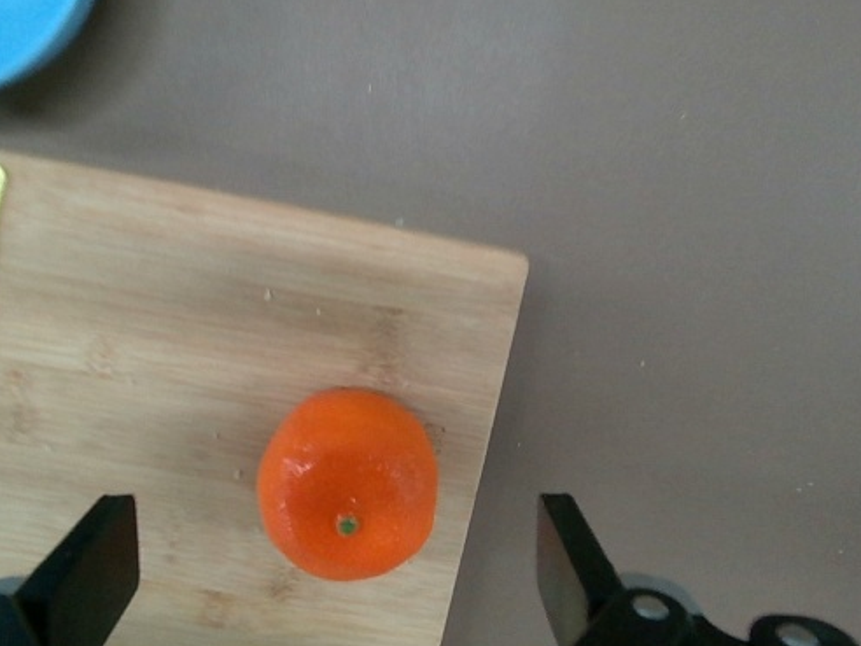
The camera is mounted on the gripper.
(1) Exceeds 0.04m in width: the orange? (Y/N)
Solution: Y.
